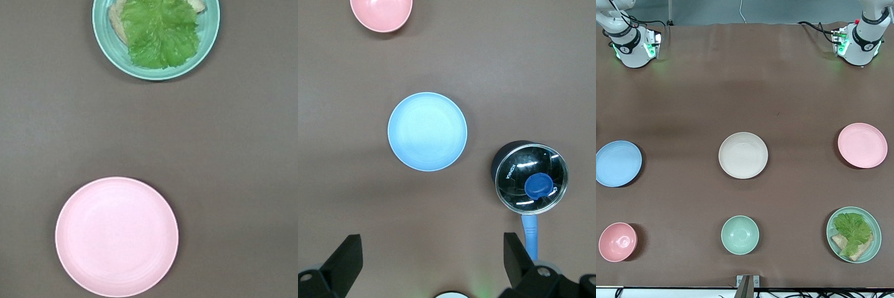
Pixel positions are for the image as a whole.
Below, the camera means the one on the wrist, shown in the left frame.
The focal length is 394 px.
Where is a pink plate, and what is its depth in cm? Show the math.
Pixel: (117, 236)
Opposite edges: (55, 237), (178, 237)
Span in pixels = 178 - 55 = 123 px
Real span: about 20.0 cm
Distance = focal length * real span / span in pixels = 394 * 20.0 / 123 = 64.1 cm
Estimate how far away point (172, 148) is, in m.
0.644
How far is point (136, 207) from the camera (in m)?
0.649
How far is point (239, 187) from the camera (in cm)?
64.8
